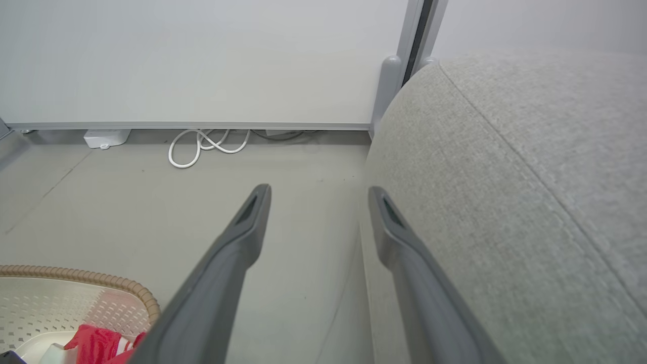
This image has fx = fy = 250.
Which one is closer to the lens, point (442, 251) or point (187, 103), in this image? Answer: Looks like point (442, 251).
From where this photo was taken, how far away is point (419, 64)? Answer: Close to 0.521 metres.
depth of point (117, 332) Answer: Roughly 0.294 metres from the viewpoint.
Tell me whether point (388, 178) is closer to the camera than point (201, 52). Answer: yes
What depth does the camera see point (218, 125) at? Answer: Roughly 0.605 metres from the viewpoint.
